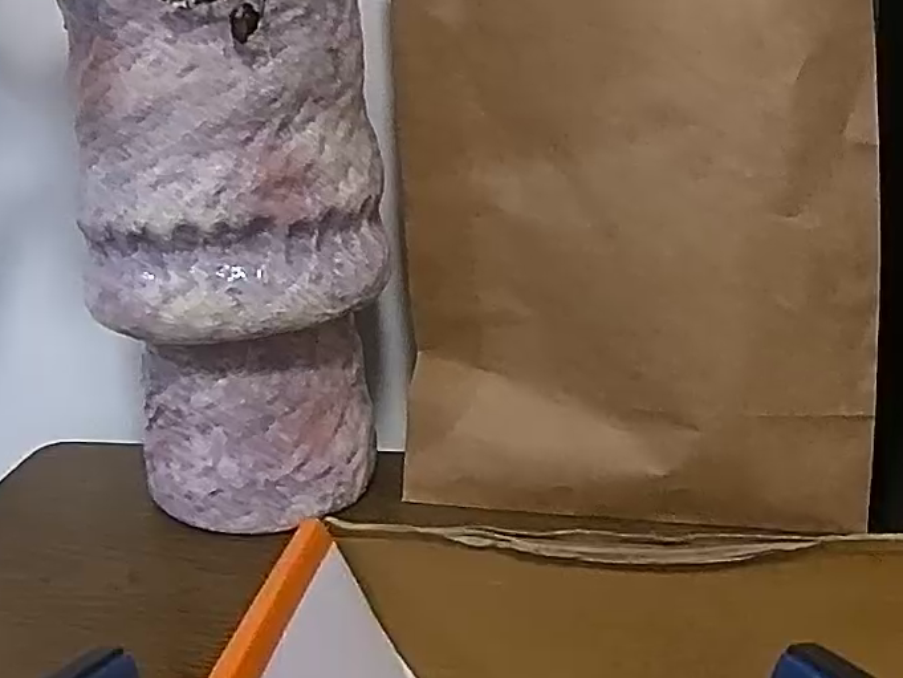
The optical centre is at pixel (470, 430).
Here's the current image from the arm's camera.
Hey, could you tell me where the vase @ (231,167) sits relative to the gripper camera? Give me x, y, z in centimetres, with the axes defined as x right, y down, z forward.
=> [-8.4, -9.0, 35.5]
